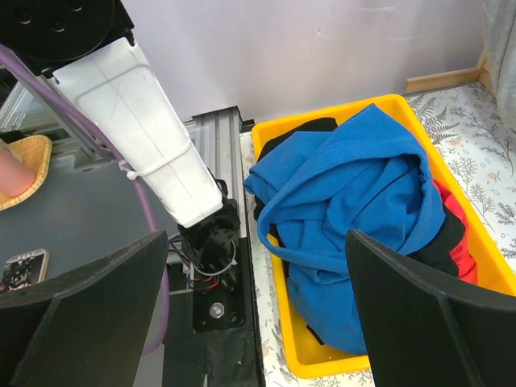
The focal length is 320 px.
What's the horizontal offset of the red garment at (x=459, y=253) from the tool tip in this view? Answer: 22.3cm right
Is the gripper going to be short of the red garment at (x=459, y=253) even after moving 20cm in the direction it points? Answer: no
